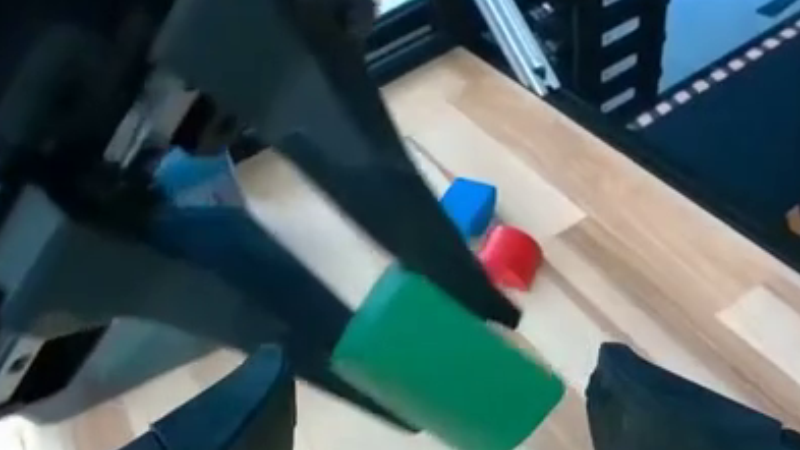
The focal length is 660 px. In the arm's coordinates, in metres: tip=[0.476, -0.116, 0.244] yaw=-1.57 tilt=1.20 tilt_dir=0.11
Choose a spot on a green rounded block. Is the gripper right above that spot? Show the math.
Green rounded block: pixel (420, 353)
Going straight down, the gripper lands at: (439, 379)
Offset right in the image ≈ -0.002 m
Offset up in the image ≈ 0.002 m
Image right, in the arm's axes = (cos(yaw), sin(yaw)) = (cos(-1.57), sin(-1.57)) = (0.001, -1.000)
Image up, in the arm's axes = (-sin(yaw), cos(yaw)) = (1.000, 0.001)
Move = offset right × image right + offset up × image up = -0.002 × (0.001, -1.000) + 0.002 × (1.000, 0.001) = (0.002, 0.002) m
New position = tip + move = (0.476, -0.116) + (0.002, 0.002) = (0.478, -0.114) m
Length of the move = √(0.002² + 0.002²) = 0.003 m
Lined up (within 0.02 m)? 0.003 < 0.02, so yes
